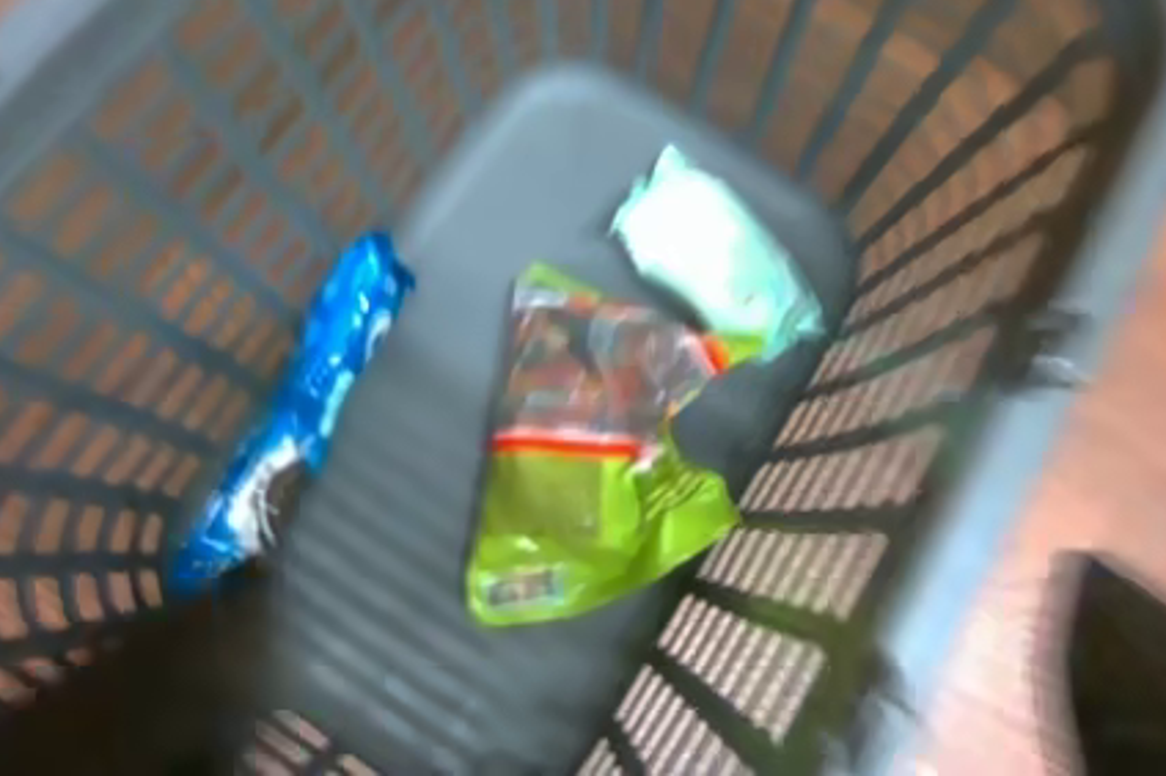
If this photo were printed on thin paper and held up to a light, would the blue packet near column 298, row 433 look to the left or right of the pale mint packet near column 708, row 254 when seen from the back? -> right
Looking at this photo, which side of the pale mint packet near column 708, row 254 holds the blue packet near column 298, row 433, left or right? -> left
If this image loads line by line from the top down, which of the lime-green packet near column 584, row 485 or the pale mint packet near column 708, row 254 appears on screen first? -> the pale mint packet
